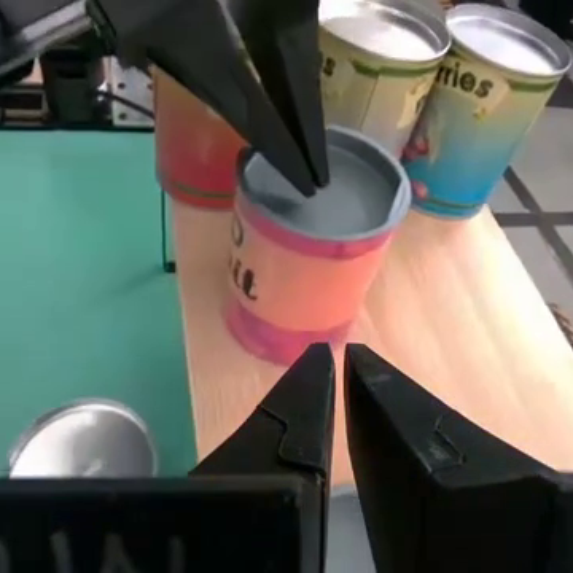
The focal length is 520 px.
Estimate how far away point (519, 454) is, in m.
0.064
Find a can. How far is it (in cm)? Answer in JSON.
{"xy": [311, 241], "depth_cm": 16.5}
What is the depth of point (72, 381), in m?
0.358
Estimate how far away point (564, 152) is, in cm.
222.5
